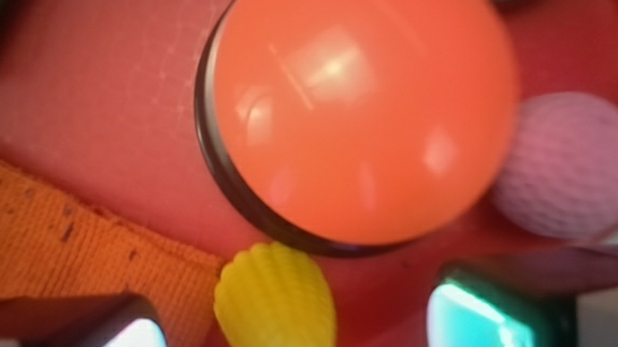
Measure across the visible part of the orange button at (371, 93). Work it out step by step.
True span ≈ 6.9 cm
Opposite edges: (224, 23), (502, 155)
Span in pixels = √((502 − 224)² + (155 − 23)²) = 308 px
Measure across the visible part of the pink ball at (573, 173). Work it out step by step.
True span ≈ 3.7 cm
Opposite edges: (552, 236), (599, 98)
Span in pixels = √((599 − 552)² + (236 − 98)²) = 146 px
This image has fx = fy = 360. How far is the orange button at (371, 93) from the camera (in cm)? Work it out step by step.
Distance from the camera = focal length × true span / span in pixels = 360 × 6.9 / 308 = 8.1 cm
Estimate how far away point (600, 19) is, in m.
0.121
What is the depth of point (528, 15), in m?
0.118
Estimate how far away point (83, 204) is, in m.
0.099
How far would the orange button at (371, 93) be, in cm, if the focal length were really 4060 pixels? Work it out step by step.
Distance from the camera = focal length × true span / span in pixels = 4060 × 6.9 / 308 = 91.0 cm
